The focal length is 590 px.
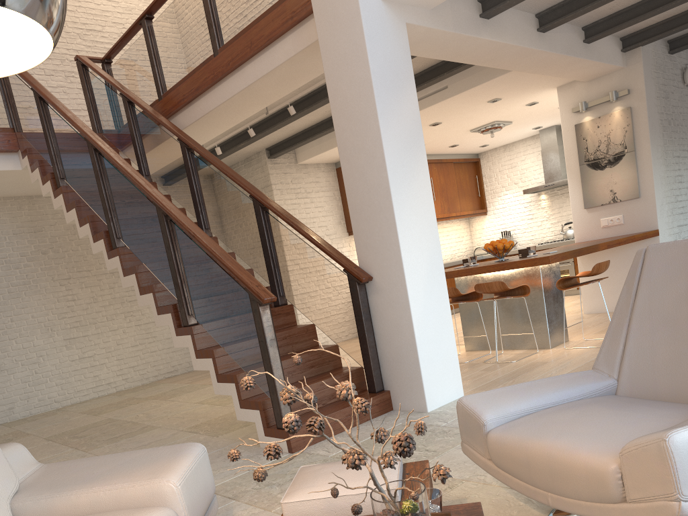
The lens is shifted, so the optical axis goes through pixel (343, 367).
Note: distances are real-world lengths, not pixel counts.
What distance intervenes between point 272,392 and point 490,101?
5247mm

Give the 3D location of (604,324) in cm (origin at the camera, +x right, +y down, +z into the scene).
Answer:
(291, -47, 654)

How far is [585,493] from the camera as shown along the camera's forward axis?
6.13ft

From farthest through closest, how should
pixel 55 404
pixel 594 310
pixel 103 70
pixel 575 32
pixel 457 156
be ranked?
pixel 457 156 → pixel 55 404 → pixel 594 310 → pixel 103 70 → pixel 575 32

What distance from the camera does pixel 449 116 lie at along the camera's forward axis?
7.62 m

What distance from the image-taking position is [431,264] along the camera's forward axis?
4.32 meters

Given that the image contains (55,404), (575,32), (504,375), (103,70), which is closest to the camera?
(504,375)

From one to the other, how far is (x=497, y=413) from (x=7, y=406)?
7.33 metres

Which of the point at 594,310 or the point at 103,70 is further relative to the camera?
the point at 594,310

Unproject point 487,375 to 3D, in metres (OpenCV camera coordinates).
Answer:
(1.26, 0.07, 5.14)

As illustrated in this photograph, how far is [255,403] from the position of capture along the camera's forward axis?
4094 mm

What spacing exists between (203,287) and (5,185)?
14.4ft

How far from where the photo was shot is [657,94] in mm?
6684

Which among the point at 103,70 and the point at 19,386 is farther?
the point at 19,386

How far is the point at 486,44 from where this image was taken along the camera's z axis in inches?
194

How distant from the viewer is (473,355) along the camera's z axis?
20.2 feet

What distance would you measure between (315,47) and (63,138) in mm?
2639

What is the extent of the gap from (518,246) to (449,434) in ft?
27.1

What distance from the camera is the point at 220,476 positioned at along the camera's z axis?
3.72 m

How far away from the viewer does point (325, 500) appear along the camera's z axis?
1.96m

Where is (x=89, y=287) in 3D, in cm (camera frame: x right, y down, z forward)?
(-362, -113, 835)

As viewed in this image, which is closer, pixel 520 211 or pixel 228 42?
pixel 228 42

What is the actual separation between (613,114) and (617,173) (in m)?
0.65
